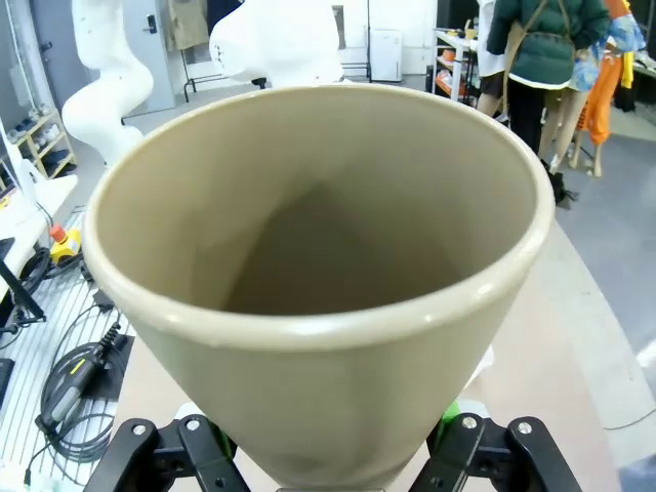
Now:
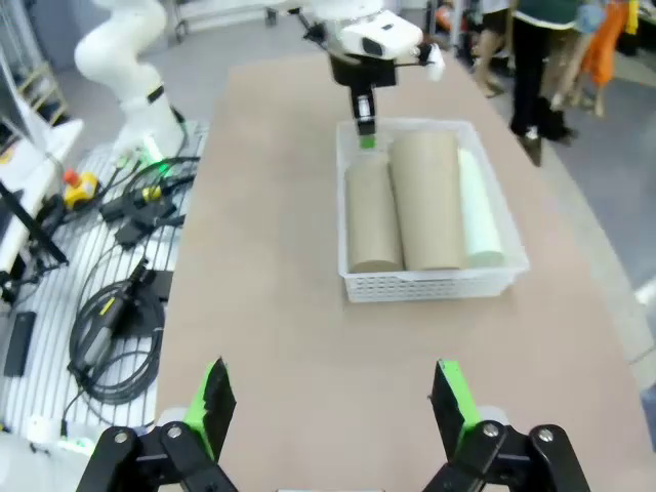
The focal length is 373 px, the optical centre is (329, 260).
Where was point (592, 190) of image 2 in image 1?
[591, 253]
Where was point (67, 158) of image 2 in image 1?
[57, 212]
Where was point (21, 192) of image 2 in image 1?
[10, 240]
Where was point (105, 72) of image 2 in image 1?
[89, 132]
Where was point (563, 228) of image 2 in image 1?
[543, 305]
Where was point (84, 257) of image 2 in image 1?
[64, 314]
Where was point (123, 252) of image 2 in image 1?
[100, 314]
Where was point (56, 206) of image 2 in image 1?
[42, 260]
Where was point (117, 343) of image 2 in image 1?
[86, 403]
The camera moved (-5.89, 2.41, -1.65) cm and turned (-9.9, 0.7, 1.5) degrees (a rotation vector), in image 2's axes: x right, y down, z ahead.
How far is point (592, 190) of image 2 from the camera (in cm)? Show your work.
In image 1: (591, 253)
Lens distortion: too large to triangulate
Estimated depth: about 170.7 cm
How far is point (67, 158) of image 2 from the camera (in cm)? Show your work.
In image 1: (57, 212)
Lens distortion: too large to triangulate
Estimated depth: about 88.4 cm
